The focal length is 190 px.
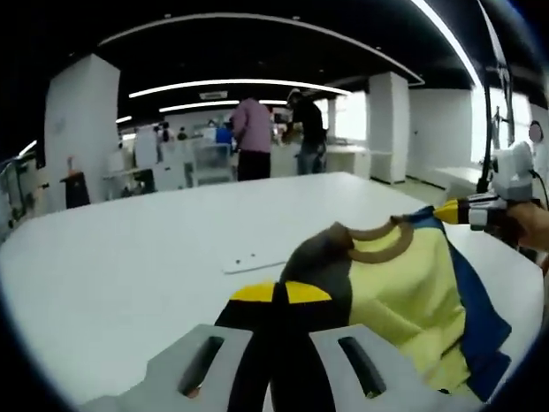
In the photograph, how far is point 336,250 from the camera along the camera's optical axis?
0.543ft

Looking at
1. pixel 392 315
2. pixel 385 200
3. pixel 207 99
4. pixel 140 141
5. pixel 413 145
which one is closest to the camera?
pixel 392 315

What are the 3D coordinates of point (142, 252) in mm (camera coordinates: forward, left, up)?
(338, 297, -106)

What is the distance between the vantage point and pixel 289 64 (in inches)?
138.91

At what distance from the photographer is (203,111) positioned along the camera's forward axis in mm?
5372

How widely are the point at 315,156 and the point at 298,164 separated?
249 millimetres

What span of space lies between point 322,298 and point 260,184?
751 mm

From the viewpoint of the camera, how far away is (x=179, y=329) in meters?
0.185

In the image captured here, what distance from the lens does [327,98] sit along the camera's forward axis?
5353mm

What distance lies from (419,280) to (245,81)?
5.321m

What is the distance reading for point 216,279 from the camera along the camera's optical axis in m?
0.285

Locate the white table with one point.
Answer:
(121, 259)

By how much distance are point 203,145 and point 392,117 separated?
3.893m

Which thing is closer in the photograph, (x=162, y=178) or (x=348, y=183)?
(x=348, y=183)

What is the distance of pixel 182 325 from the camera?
191mm

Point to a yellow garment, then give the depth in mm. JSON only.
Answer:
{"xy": [404, 294], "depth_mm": 129}

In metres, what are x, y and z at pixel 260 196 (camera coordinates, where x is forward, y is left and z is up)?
(0.669, 0.050, 0.033)

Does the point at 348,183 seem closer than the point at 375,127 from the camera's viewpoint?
Yes

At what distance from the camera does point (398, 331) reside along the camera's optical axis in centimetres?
10.5
